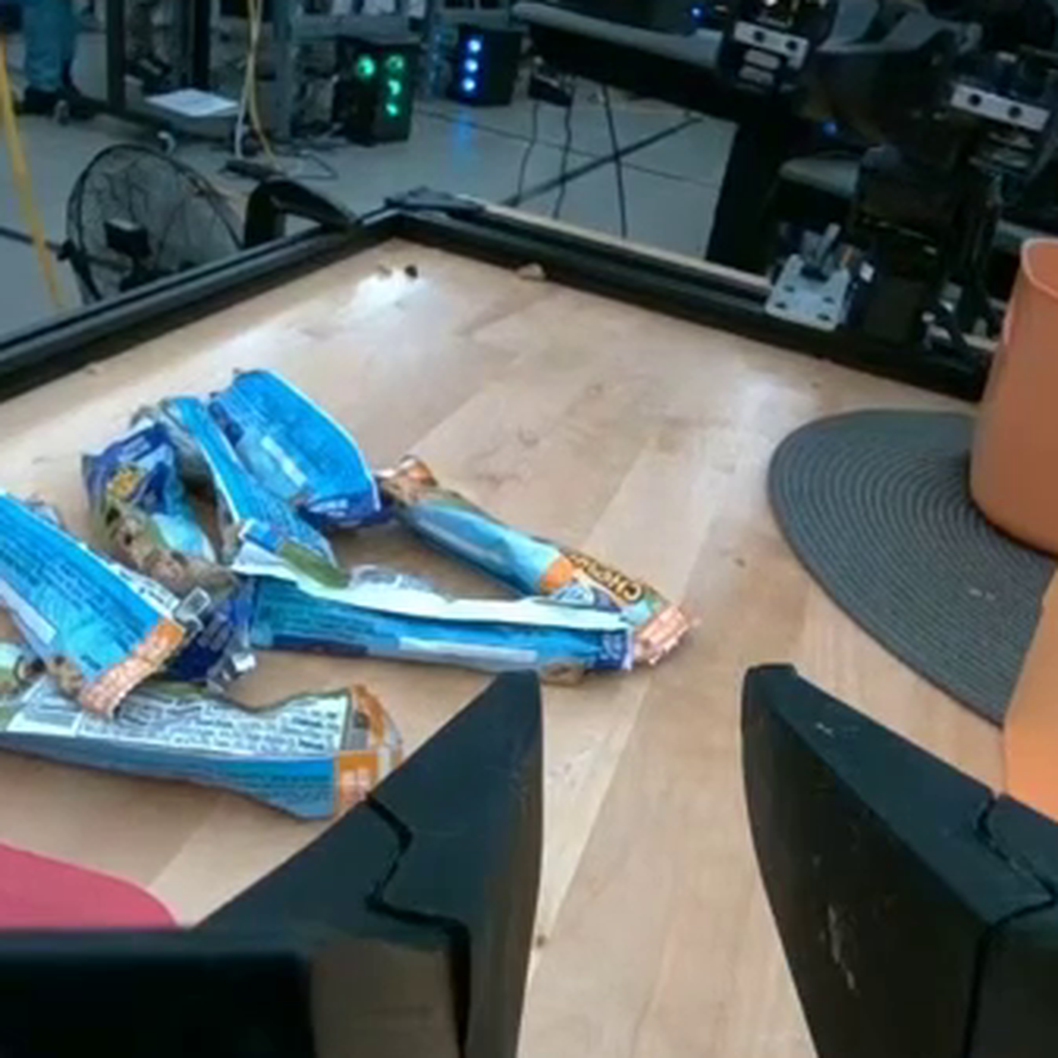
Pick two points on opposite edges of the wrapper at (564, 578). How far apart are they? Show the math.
True span: about 12.8 cm
Endpoints: (381, 474), (676, 642)
Span in the image = sqrt((676 - 381)^2 + (642 - 474)^2) = 339 px
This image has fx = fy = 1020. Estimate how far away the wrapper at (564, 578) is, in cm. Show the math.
Distance from the camera = focal length * true span / span in the image = 1020 * 12.8 / 339 = 38.5 cm
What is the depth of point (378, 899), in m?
0.061
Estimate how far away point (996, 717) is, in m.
0.360
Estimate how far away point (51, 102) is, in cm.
353.6
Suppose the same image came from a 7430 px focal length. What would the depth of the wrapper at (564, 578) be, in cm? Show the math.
Distance from the camera = focal length * true span / span in the image = 7430 * 12.8 / 339 = 280.5 cm
